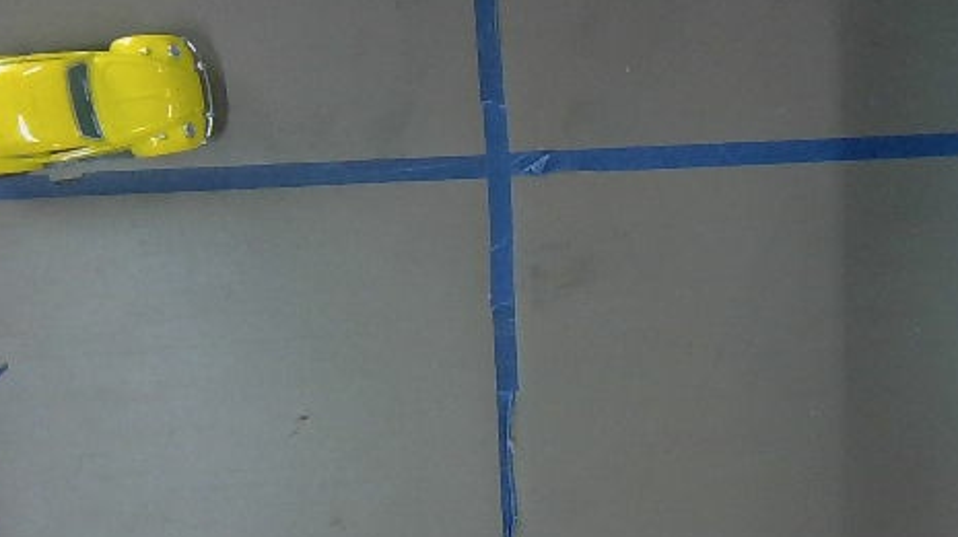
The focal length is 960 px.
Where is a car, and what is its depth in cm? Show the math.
Position in the image: (9, 114)
Opposite edges: (60, 51), (75, 159)
Size in the image = sqrt((75 - 60)**2 + (159 - 51)**2) = 109 px
Actual size ~ 4.2 cm
Distance = focal length * actual size / size in the image = 960 * 4.2 / 109 = 37.0 cm
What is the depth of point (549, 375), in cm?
44.1
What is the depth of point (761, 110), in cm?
41.8
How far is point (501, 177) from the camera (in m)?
0.420
